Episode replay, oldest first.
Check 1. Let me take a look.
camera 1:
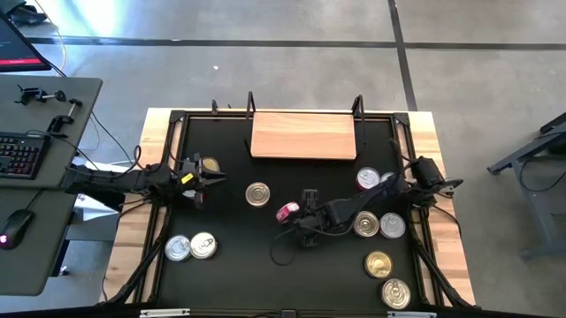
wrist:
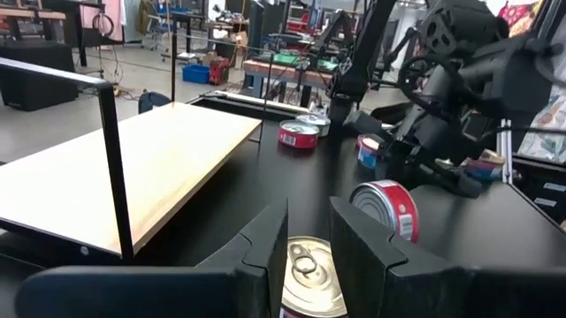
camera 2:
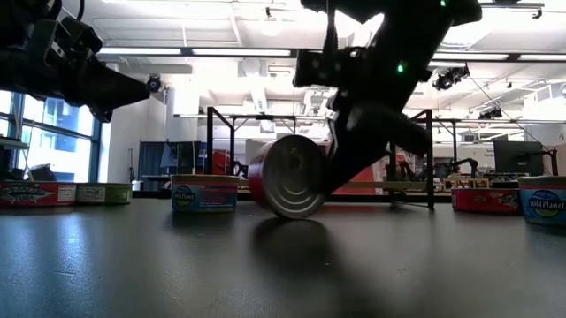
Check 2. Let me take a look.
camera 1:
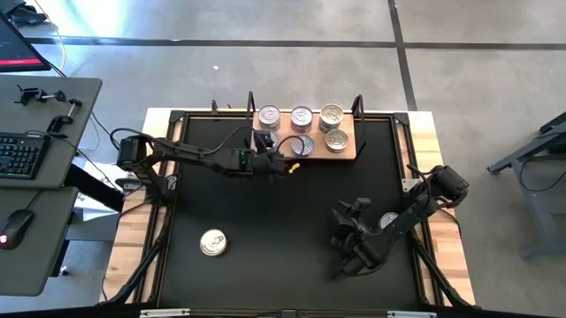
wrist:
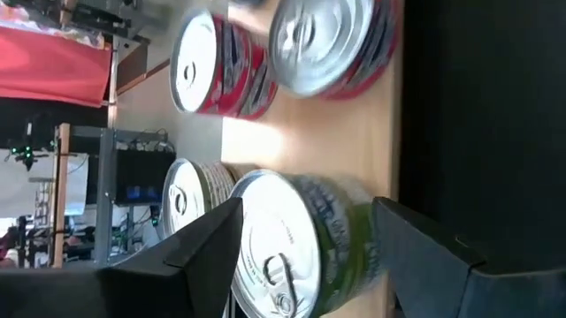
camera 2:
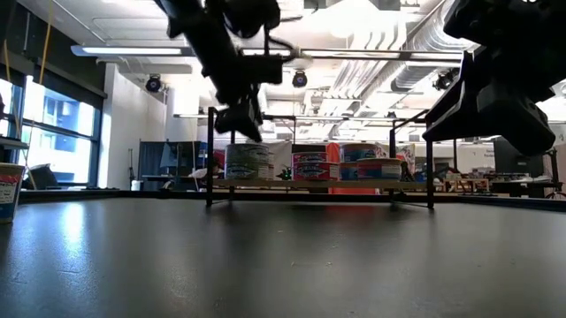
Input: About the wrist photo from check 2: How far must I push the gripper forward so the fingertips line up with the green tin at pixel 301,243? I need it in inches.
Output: 0.6
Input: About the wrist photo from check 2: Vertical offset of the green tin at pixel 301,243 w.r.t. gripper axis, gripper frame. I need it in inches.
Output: 1.0 down
